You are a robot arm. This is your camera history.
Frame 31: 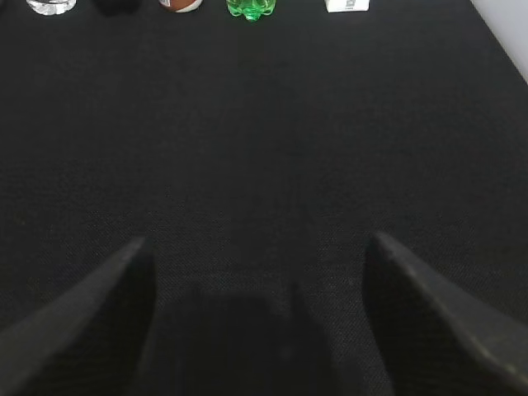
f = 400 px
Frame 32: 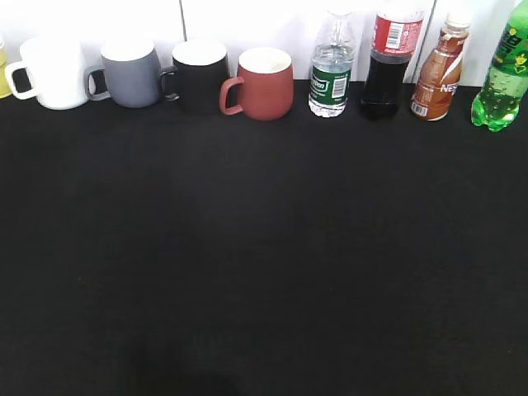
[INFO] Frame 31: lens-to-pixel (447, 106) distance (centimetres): 35.7
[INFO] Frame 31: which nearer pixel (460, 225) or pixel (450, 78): pixel (460, 225)
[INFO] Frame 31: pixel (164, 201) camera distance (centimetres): 30.3
